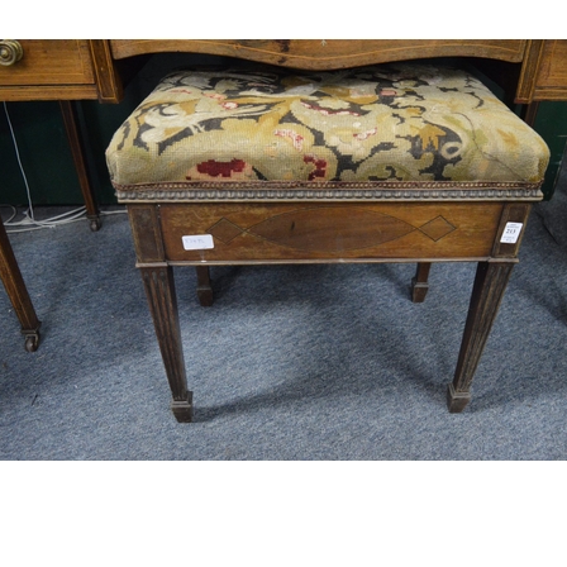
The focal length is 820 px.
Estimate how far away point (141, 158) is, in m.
1.014
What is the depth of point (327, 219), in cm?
107.5
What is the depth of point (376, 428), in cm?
132.9
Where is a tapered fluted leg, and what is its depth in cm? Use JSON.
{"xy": [168, 334], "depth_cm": 119.9}
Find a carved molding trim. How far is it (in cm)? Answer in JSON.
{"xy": [324, 190], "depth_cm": 104.8}
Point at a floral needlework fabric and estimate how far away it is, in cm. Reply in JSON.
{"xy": [327, 130], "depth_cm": 103.4}
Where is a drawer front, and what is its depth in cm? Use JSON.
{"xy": [328, 51], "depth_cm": 109.8}
